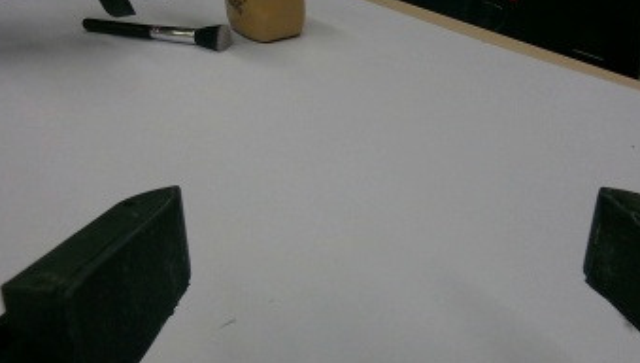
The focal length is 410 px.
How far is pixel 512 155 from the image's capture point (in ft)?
0.843

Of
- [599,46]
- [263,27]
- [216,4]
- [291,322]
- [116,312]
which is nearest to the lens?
[116,312]

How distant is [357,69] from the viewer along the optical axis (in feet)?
1.184

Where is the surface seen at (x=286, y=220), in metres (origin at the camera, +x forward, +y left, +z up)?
(0.211, 0.017, -0.020)

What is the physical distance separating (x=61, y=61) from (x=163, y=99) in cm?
12.3

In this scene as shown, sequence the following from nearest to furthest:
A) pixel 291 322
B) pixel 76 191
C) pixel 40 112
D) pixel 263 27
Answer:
1. pixel 291 322
2. pixel 76 191
3. pixel 40 112
4. pixel 263 27

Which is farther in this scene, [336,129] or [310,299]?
[336,129]

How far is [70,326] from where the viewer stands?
5.7 centimetres

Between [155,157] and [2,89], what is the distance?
0.529ft

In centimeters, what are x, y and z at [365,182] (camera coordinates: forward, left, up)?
(23.6, -2.7, -0.1)

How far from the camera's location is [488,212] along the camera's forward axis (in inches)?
8.44

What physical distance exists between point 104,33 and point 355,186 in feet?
1.067

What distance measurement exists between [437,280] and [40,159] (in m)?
0.233

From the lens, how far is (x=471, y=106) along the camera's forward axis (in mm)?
309

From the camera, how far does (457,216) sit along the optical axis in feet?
0.698

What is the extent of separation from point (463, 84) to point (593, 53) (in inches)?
60.82

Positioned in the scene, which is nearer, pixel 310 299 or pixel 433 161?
pixel 310 299

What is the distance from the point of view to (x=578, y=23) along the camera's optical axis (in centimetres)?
149.7

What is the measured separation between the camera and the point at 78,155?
25.5 centimetres

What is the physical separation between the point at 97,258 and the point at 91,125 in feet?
0.829

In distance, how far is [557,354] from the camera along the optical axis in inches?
5.97

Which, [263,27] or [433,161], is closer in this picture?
[433,161]

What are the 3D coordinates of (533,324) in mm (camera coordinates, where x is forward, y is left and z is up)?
(162, -87, -58)
